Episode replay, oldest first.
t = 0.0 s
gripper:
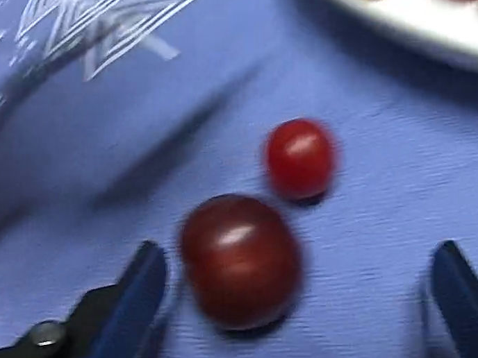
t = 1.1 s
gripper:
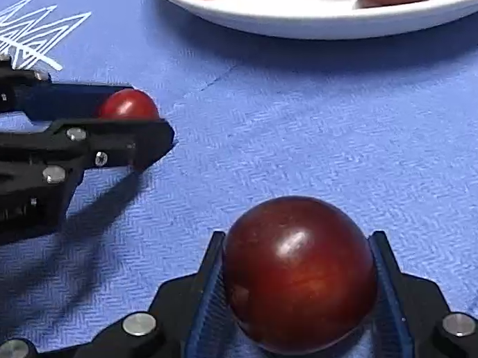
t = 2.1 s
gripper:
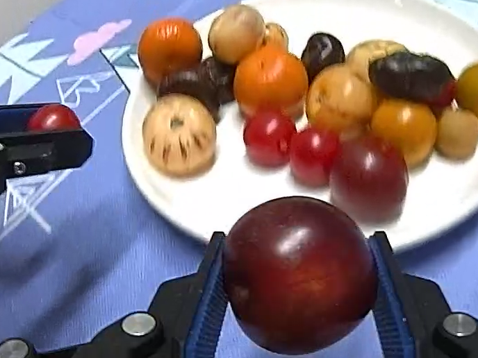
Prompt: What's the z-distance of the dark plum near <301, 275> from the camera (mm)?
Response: 92 mm.

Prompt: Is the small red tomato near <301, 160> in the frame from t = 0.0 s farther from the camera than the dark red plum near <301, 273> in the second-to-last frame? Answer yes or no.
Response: Yes.

